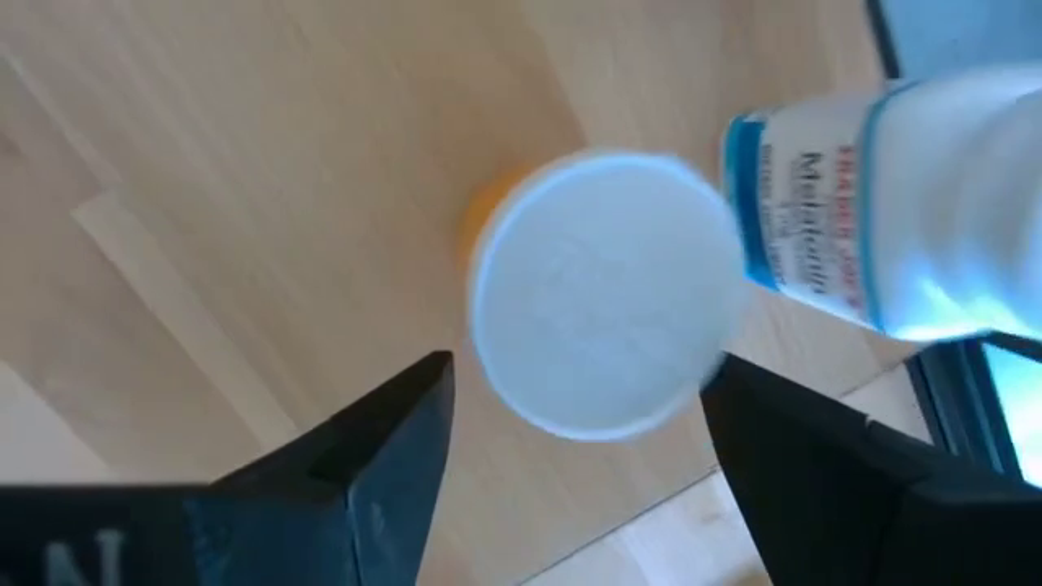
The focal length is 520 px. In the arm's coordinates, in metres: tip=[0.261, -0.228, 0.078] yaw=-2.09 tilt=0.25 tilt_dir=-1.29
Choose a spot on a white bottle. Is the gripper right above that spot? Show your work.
White bottle: pixel (884, 184)
Spot straight below the gripper: (566, 380)
Gap right in the picture ≈ 0.054 m
Gap up in the picture ≈ 0.040 m
Picture right, in the arm's axes = (cos(yaw), sin(yaw)) = (cos(-2.09), sin(-2.09)) = (-0.496, -0.868)
Picture up, in the arm's axes = (-sin(yaw), cos(yaw)) = (0.868, -0.496)
Move = gap right * picture right + gap up * picture up = 0.054 * (-0.496, -0.868) + 0.040 * (0.868, -0.496) = (0.008, -0.067) m
Target = tip + move = (0.261, -0.228) + (0.008, -0.067) = (0.269, -0.295) m
Distance to move = sqrt(0.008^2 + (-0.067)^2) = 0.067 m
Lined up (within 0.02 m)? 0.067 >= 0.02, so no
